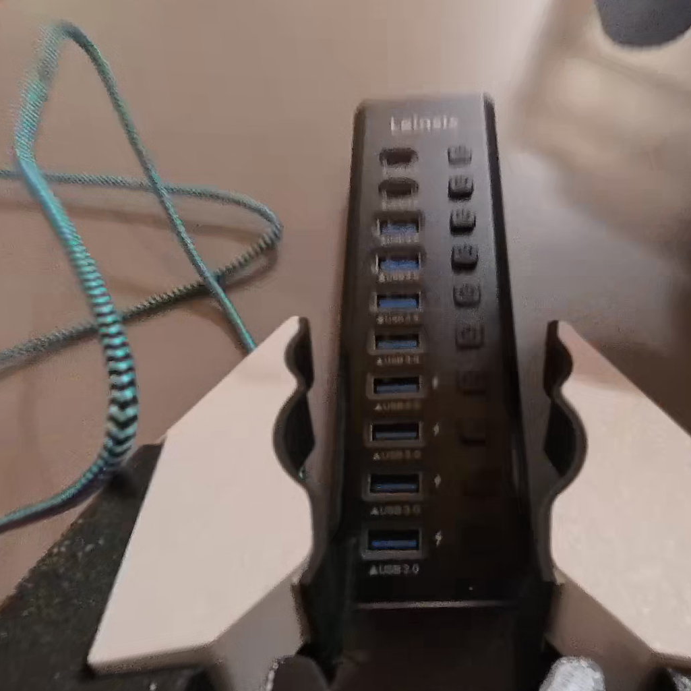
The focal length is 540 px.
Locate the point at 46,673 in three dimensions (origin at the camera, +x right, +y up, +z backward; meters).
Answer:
(-0.032, -0.036, -0.063)

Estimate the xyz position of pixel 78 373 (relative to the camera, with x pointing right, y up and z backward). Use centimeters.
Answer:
(-8.5, -1.1, -19.6)

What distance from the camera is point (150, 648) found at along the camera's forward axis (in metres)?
0.06

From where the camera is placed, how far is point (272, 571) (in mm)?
71

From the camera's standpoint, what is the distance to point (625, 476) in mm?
78

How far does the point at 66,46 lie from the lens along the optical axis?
0.29m

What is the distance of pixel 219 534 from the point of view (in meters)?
0.08

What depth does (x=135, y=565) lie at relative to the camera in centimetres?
7.5

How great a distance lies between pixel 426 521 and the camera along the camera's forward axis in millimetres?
126

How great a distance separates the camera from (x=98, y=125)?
0.26 metres

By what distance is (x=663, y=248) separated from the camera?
175 mm

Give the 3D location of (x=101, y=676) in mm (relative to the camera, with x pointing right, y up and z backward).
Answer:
(-26, -37, -62)
